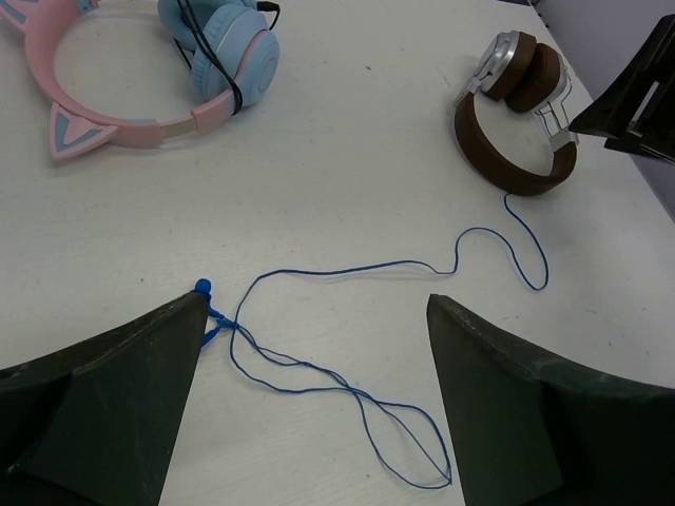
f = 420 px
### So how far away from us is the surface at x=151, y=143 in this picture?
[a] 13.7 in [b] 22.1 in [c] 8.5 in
[a] 13.7 in

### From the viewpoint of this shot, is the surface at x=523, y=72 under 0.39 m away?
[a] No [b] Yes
[a] No

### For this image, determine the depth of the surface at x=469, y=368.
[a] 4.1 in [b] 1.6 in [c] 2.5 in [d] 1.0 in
[a] 4.1 in

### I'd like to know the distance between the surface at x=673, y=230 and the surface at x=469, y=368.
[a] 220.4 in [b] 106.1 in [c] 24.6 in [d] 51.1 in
[c] 24.6 in

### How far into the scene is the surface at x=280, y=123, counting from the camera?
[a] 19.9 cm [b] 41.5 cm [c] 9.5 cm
[b] 41.5 cm

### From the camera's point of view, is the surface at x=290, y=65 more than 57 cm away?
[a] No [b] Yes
[a] No

